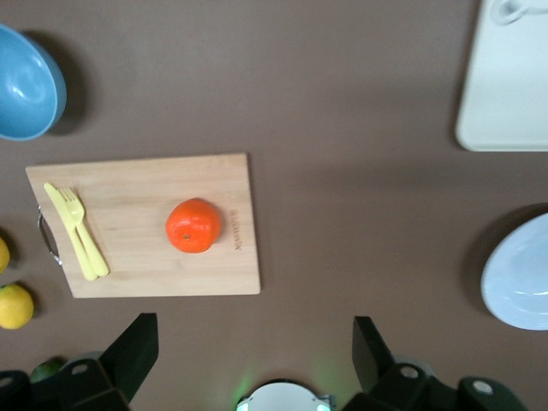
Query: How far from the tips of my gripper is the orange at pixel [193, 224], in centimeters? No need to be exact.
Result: 31
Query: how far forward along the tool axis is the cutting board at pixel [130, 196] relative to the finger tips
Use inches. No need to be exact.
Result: 13
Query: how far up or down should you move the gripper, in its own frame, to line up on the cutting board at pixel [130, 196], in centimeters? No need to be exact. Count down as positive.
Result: -5
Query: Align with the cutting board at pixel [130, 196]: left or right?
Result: left
